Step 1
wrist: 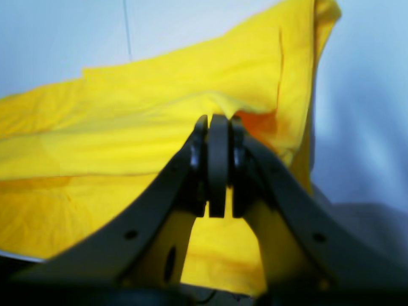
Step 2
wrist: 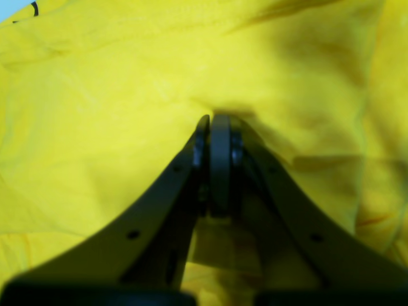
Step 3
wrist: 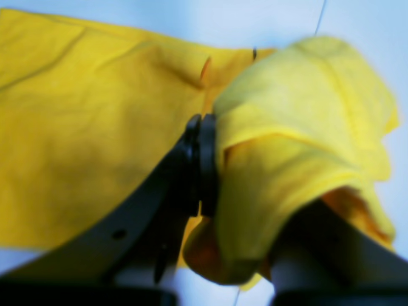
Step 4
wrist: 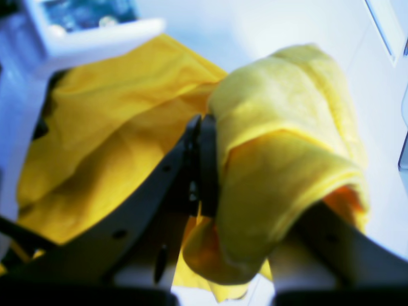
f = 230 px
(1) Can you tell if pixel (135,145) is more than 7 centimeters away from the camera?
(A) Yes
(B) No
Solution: A
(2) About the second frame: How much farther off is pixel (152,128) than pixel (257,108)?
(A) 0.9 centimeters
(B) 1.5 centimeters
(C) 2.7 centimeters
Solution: C
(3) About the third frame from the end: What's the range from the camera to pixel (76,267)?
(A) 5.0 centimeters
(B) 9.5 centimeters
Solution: A
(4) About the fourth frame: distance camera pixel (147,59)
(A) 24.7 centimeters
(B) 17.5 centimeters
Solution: B
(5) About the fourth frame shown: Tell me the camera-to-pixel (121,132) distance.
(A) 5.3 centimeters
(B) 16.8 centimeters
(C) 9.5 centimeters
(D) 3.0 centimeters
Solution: B
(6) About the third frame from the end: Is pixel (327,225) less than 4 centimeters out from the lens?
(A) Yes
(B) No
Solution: B
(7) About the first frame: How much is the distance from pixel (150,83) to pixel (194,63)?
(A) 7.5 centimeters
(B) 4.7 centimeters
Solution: B
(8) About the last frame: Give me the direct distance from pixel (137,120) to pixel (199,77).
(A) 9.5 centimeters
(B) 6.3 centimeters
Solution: B
